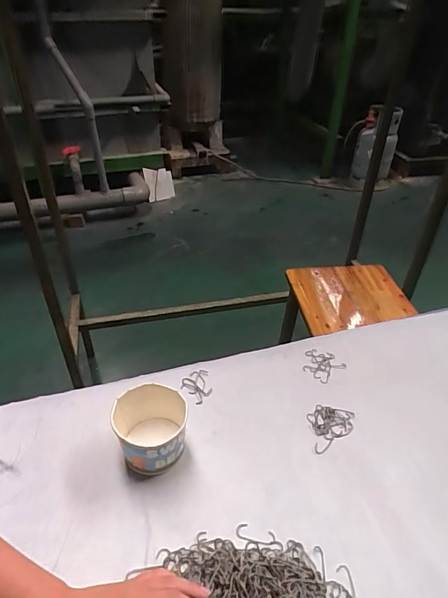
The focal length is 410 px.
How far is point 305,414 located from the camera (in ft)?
1.917

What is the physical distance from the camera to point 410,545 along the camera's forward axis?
0.454m

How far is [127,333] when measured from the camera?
1652 mm

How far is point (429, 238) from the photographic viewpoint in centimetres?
151.7

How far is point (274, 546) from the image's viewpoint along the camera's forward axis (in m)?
0.445

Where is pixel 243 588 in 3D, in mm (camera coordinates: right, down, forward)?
(19, 282, 396)

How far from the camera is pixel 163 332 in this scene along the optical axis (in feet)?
5.304

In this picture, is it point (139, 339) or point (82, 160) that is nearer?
point (139, 339)

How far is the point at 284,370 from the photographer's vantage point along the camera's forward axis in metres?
0.653

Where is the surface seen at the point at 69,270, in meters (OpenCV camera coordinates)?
(-0.585, -0.109, 1.539)

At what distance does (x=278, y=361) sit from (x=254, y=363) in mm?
40

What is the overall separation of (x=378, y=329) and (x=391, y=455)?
24.8 cm

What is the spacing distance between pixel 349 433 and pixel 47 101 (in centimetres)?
255.9

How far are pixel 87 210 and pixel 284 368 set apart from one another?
7.978 ft

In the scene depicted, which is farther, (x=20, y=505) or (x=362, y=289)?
(x=362, y=289)

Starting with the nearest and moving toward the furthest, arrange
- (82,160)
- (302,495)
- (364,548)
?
(364,548)
(302,495)
(82,160)

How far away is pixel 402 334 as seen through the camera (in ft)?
2.350

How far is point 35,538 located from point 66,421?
0.153m

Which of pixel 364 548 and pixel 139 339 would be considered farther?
pixel 139 339

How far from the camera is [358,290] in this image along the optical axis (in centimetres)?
119.4

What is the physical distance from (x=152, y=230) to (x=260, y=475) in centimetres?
240.9

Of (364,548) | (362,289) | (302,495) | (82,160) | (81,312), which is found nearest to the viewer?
(364,548)

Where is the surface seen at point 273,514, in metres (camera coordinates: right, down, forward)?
(0.058, 0.250, 0.473)
